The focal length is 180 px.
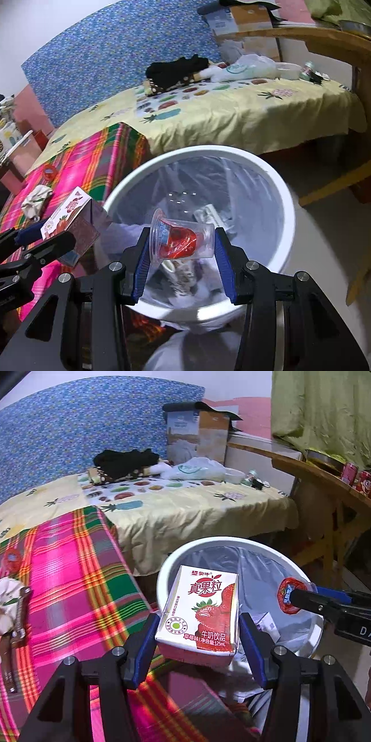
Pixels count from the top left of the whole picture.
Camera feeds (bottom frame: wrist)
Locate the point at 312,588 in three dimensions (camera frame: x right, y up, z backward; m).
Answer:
(0.148, -0.035, -0.164)

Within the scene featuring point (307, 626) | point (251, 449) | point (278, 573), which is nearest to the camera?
point (307, 626)

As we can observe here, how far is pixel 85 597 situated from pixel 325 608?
0.254 meters

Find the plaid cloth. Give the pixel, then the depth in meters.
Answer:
(68, 571), 0.223 meters

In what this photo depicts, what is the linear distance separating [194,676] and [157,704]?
4.4 centimetres

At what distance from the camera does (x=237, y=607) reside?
0.377 ft

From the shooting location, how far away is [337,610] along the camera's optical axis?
0.084 metres

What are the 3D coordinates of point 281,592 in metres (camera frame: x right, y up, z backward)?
(0.102, -0.037, -0.165)

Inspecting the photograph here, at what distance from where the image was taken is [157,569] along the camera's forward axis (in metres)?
0.626

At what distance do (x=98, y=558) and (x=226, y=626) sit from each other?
0.223 meters

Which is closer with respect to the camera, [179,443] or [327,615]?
[327,615]

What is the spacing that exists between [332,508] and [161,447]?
1341 millimetres

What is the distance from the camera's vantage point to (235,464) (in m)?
1.195

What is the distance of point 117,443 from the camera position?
1.070 m

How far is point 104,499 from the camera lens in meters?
0.663

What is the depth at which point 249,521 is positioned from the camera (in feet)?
2.452

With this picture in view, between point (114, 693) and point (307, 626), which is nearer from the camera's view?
point (114, 693)

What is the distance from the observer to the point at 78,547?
26.8cm
